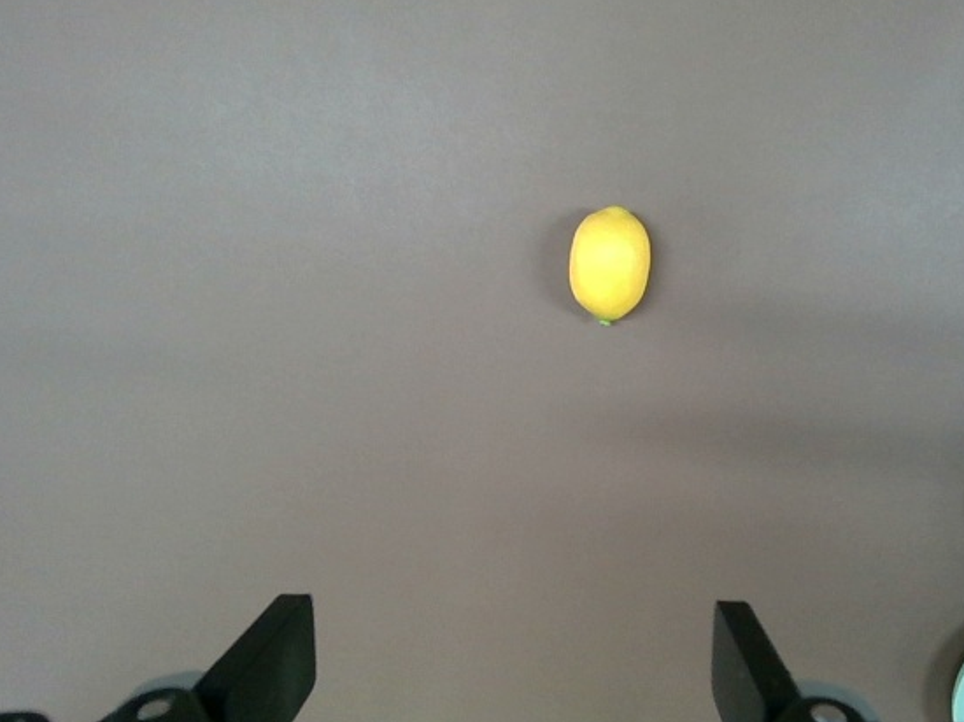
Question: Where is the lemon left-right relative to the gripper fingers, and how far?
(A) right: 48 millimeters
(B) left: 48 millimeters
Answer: A

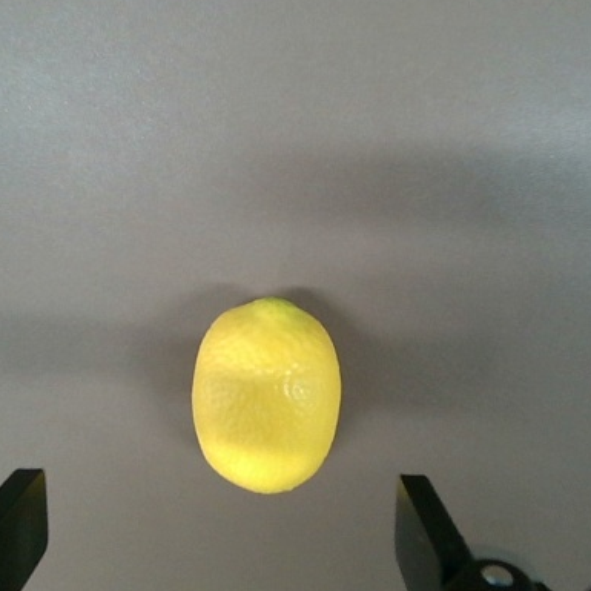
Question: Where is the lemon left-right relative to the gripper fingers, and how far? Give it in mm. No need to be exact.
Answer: Right: 13 millimeters.

